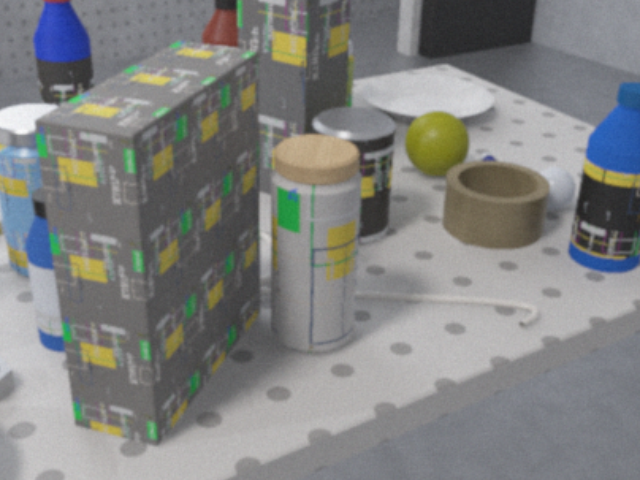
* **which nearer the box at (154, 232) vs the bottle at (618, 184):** The box
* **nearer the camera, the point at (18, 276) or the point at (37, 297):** The point at (37, 297)
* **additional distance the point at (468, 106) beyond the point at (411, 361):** 48.7 centimetres
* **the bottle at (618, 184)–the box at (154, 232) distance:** 42.2 centimetres
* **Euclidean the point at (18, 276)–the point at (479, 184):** 43.8 centimetres
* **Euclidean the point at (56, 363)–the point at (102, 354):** 11.6 centimetres
